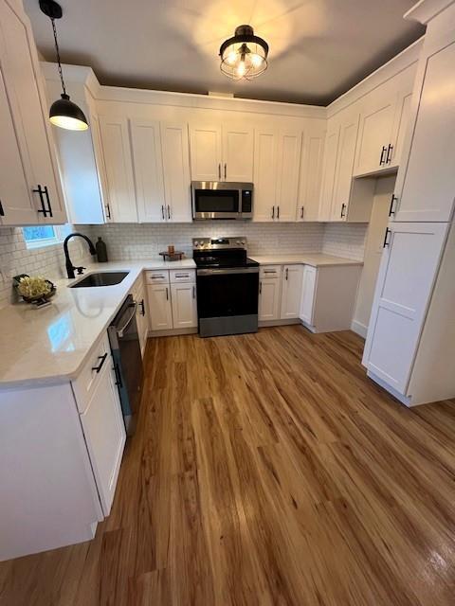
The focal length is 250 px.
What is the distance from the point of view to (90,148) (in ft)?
7.90

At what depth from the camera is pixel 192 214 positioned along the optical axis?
3020 millimetres

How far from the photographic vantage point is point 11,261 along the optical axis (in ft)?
5.30

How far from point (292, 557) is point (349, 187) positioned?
3186 millimetres

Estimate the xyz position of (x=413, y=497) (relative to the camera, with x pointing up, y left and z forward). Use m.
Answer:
(-1.05, -1.00, 1.33)

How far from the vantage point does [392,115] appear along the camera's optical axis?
2.20 m

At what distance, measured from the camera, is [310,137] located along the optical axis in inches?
121

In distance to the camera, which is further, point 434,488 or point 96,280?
point 96,280

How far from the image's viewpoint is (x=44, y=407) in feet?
2.95

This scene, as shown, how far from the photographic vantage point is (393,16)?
178cm

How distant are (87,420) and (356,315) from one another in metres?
3.23

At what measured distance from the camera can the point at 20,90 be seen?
1264mm

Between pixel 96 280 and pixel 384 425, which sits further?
pixel 96 280

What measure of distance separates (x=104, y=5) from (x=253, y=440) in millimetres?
3138

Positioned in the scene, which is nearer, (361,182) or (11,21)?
(11,21)

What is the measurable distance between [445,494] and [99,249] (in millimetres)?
3710

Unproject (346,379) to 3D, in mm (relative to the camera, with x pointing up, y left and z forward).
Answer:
(-719, -1121, 2314)

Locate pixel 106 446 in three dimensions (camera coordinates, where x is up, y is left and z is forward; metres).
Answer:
(-0.71, 0.60, 1.22)

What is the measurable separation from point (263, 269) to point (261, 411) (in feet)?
5.77

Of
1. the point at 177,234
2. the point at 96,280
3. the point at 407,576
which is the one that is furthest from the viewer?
the point at 177,234

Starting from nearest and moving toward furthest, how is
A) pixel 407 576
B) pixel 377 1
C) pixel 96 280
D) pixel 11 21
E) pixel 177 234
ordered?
1. pixel 407 576
2. pixel 11 21
3. pixel 377 1
4. pixel 96 280
5. pixel 177 234

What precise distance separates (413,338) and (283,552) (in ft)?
5.24

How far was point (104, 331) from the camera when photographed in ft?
4.06
